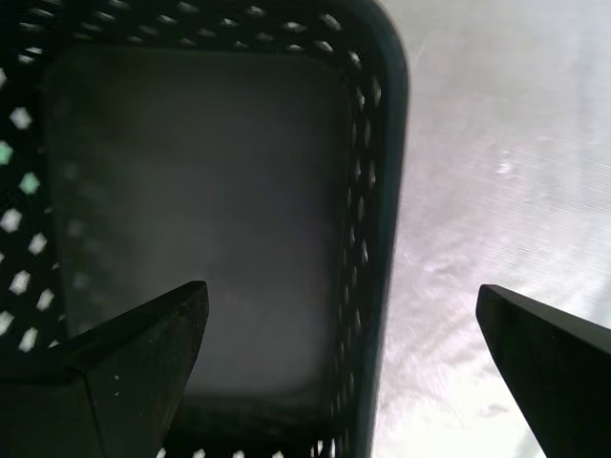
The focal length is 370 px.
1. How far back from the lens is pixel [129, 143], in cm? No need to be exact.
15cm
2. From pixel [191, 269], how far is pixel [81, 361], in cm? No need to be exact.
10cm
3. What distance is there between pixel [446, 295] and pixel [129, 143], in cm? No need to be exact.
15cm
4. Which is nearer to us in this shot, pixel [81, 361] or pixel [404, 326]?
Pixel [81, 361]
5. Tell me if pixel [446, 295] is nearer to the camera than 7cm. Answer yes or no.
No
